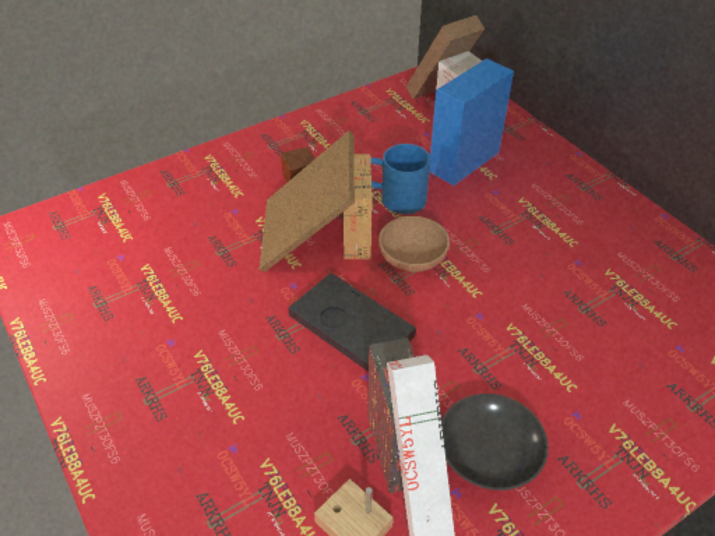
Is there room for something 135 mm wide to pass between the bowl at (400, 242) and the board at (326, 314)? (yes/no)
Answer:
No
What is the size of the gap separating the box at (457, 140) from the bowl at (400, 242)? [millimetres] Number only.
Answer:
125
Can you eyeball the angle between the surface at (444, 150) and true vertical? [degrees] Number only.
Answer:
0
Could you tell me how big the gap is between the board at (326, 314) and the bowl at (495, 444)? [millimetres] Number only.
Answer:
108
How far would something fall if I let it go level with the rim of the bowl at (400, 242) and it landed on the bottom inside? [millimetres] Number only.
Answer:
31
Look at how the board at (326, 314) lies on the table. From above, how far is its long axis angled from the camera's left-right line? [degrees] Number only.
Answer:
41
